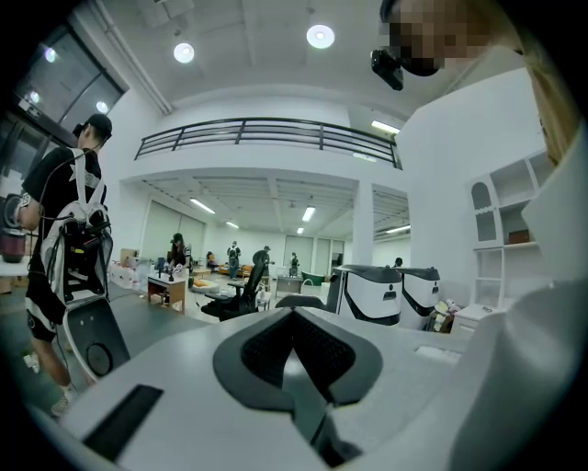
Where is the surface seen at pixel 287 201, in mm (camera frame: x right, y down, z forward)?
(-171, -904, 3637)

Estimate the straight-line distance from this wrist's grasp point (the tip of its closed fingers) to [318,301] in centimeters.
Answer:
106.8

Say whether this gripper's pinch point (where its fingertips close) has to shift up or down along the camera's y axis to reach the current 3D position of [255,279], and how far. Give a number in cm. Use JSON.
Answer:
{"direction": "down", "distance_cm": 41.9}

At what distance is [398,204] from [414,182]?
141.8 cm

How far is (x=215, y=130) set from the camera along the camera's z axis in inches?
90.57

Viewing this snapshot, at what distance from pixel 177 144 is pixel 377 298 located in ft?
14.259

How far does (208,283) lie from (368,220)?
476.2cm

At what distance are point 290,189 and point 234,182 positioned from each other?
4.356 feet

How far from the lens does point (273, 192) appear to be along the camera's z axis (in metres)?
3.134

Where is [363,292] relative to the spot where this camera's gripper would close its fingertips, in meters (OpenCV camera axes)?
(0.568, 0.411, 0.923)

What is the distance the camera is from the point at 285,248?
285.70 inches

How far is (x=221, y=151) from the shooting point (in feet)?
6.645

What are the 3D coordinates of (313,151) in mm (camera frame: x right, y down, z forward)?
(327, -1369, 2038)

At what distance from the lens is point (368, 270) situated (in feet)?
3.609

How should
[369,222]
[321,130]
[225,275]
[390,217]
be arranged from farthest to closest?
1. [225,275]
2. [390,217]
3. [321,130]
4. [369,222]

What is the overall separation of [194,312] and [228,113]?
4475 mm

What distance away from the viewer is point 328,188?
2878 mm

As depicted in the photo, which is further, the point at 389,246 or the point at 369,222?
the point at 389,246

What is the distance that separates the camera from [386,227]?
16.279ft

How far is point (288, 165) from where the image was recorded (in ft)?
6.610

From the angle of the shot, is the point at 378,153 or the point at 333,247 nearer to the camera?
the point at 378,153

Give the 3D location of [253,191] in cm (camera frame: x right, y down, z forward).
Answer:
(-102.8, -112.1, 337.7)

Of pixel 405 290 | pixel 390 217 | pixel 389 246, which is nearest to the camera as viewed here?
pixel 405 290

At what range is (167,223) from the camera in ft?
13.813

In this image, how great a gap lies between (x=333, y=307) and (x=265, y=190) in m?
2.918

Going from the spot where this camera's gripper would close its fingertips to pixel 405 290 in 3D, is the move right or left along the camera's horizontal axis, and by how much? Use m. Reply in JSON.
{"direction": "right", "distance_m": 1.273}

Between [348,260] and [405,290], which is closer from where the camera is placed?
[405,290]
